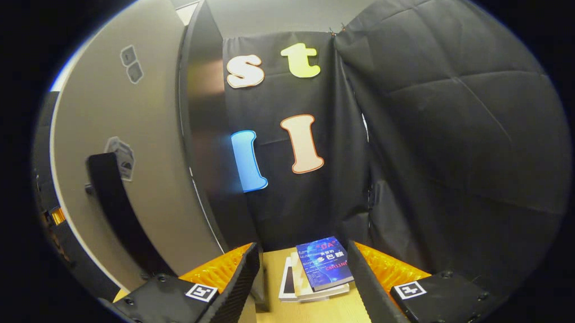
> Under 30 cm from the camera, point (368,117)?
no
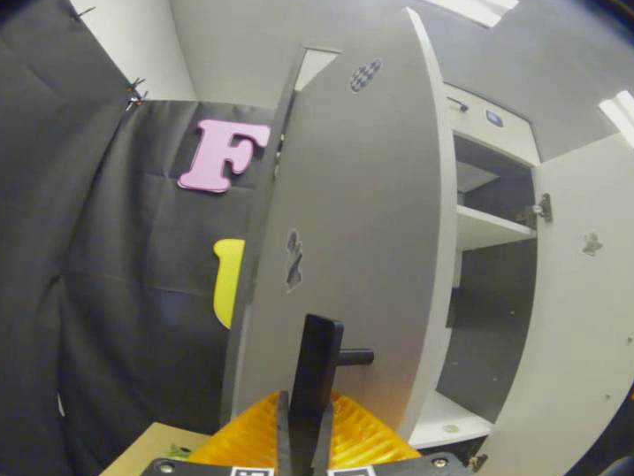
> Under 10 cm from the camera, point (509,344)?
no
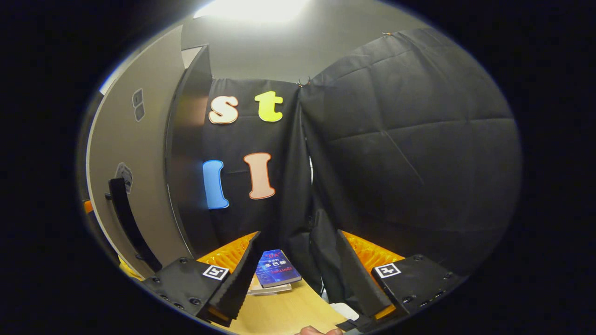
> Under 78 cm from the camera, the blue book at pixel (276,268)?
yes
